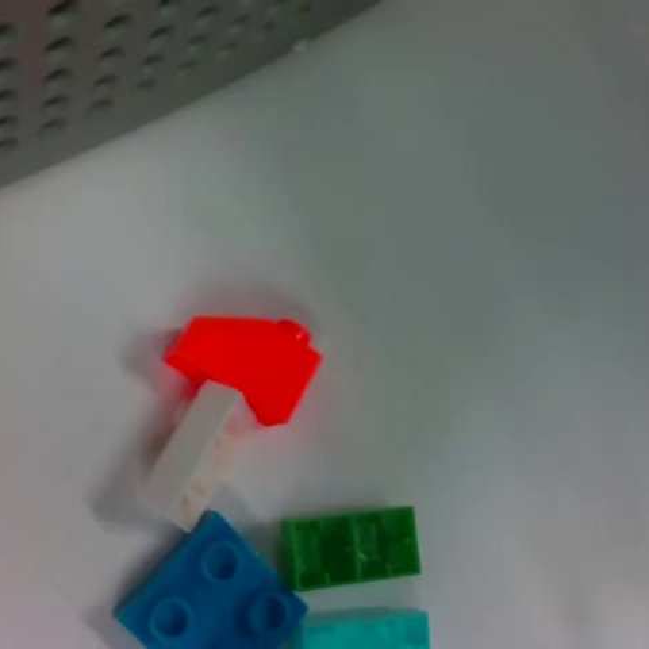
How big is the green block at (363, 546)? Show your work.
True size ≈ 3.3 cm
Endpoints: (283, 556), (417, 540)
Size in the image = √((417 - 283)² + (556 - 540)²) = 135 px
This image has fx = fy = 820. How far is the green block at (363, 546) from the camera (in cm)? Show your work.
Distance = focal length · true size / size in the image = 820 · 3.3 / 135 = 20.0 cm
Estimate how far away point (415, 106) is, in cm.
22.7
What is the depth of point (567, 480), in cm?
22.2
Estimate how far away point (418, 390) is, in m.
0.214
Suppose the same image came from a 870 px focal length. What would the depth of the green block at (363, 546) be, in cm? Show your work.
Distance = focal length · true size / size in the image = 870 · 3.3 / 135 = 21.3 cm
